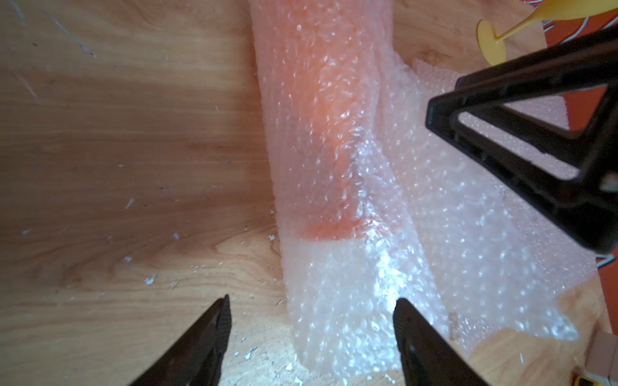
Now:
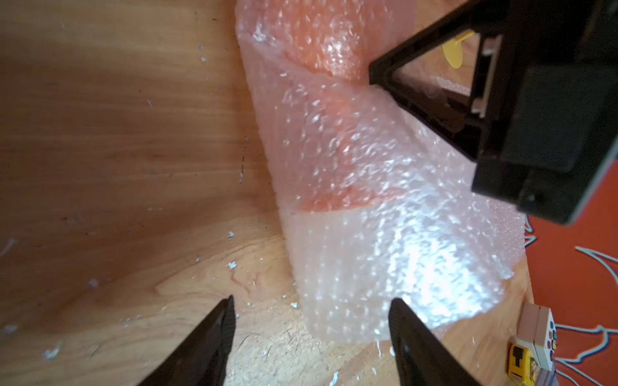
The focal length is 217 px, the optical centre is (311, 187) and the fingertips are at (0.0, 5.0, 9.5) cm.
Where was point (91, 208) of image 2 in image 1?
[177, 182]
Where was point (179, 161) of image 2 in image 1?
[235, 151]
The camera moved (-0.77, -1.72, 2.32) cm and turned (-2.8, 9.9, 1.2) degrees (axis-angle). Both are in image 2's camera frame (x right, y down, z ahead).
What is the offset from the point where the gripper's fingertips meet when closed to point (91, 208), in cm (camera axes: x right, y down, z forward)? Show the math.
Same point in image 1: (177, 182)
Lens distortion: small
With the camera's turn undone = (177, 182) rotated by (2.8, -9.9, -1.2) degrees = (118, 174)
Disparity in y = 174 − 208 = -34 px
Pixels from centre = 174 − 187 = -13 px
Depth = (focal length × move down − pixels from centre × move ahead) / disparity = (217 × (-1.72) − (-13) × 2.32) / (-34) = (-373.24 − (-30.16)) / (-34) = -343.08 / (-34) = 10.1 cm
Right of the camera = (x − centre x) × depth / focal length = (91 − 311) × 10.1 / 217 = -10.2 cm
Down from the camera = (y − centre y) × depth / focal length = (208 − 187) × 10.1 / 217 = 1.0 cm
Offset = (right, down, depth) − fingertips = (-10.2, 1.0, 10.1) − (0.0, 5.0, 9.5) = (-10.2, -4.0, 0.6) cm
Between the fingers? no
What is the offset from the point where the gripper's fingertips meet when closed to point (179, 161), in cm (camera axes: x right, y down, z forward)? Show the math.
Same point in image 1: (235, 151)
Lens distortion: small
With the camera's turn undone = (235, 151) rotated by (2.8, -9.9, -1.2) degrees = (188, 139)
Disparity in y = 139 − 161 = -22 px
Pixels from centre = 139 − 187 = -48 px
Depth = (focal length × move down − pixels from centre × move ahead) / disparity = (217 × (-1.72) − (-48) × 2.32) / (-22) = (-373.24 − (-111.36)) / (-22) = -261.88 / (-22) = 11.9 cm
Right of the camera = (x − centre x) × depth / focal length = (179 − 311) × 11.9 / 217 = -7.2 cm
Down from the camera = (y − centre y) × depth / focal length = (161 − 187) × 11.9 / 217 = -1.4 cm
Offset = (right, down, depth) − fingertips = (-7.2, -1.4, 11.9) − (0.0, 5.0, 9.5) = (-7.2, -6.4, 2.4) cm
Between the fingers? no
